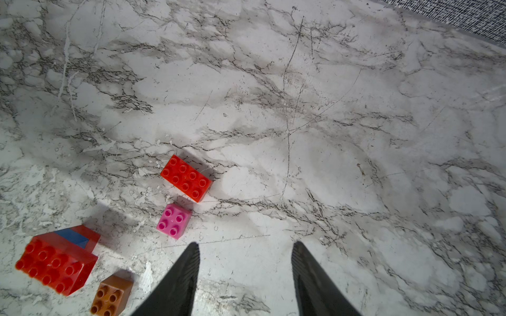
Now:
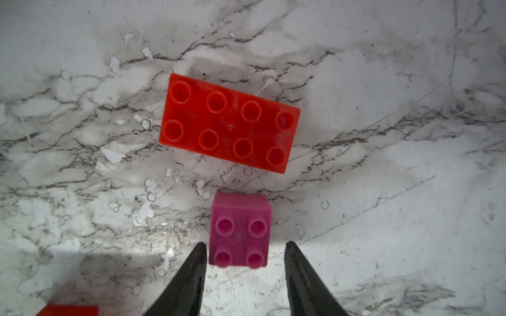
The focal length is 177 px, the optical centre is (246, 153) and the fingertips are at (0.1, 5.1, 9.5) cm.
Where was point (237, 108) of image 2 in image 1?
[188, 173]
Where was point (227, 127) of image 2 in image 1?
[183, 178]
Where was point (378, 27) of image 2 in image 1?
[256, 162]
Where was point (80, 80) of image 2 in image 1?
[144, 143]
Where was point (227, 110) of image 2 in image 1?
[185, 172]
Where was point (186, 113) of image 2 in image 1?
[172, 168]
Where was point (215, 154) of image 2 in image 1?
[176, 186]
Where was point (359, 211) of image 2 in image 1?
[230, 238]
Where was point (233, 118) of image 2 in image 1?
[186, 176]
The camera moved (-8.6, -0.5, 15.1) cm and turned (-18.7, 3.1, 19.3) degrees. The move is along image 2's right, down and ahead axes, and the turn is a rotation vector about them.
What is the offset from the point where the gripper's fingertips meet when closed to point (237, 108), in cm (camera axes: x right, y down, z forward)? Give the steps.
In image 1: (188, 173)
Lens distortion: small
Without the rotation = (188, 173) rotated by (18.7, -3.1, -19.3) degrees = (178, 136)
Disparity in x = 178 - 237 = -59 px
Pixels from centre = 178 - 246 = -68 px
Depth = (focal length × move right - pixels from centre × move ahead) / disparity = (177 × (-8.6) - (-68) × 15.1) / (-59) = (-1522.2 - (-1026.8)) / (-59) = -495.4 / (-59) = 8.4 cm
Right of the camera = (x - centre x) × depth / focal length = (237 - 246) × 8.4 / 177 = -0.4 cm
Down from the camera = (y - centre y) × depth / focal length = (108 - 153) × 8.4 / 177 = -2.1 cm
From the fingertips = (right, down, depth) - fingertips = (-0.4, -2.1, 8.4) - (0.1, 5.1, 9.5) = (-0.5, -7.2, -1.1) cm
Would the fingertips close on that exact spot? no
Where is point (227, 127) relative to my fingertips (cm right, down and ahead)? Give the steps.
In image 1: (183, 178)
Lens distortion: small
Without the rotation = (183, 178) rotated by (18.7, -3.1, -19.3) degrees = (175, 142)
Disparity in x = 175 - 227 = -52 px
Pixels from centre = 175 - 246 = -71 px
Depth = (focal length × move right - pixels from centre × move ahead) / disparity = (177 × (-8.6) - (-71) × 15.1) / (-52) = (-1522.2 - (-1072.1)) / (-52) = -450.1 / (-52) = 8.7 cm
Right of the camera = (x - centre x) × depth / focal length = (227 - 246) × 8.7 / 177 = -0.9 cm
Down from the camera = (y - centre y) × depth / focal length = (127 - 153) × 8.7 / 177 = -1.3 cm
From the fingertips = (right, down, depth) - fingertips = (-0.9, -1.3, 8.7) - (0.1, 5.1, 9.5) = (-1.0, -6.4, -0.8) cm
Would the fingertips close on that exact spot? no
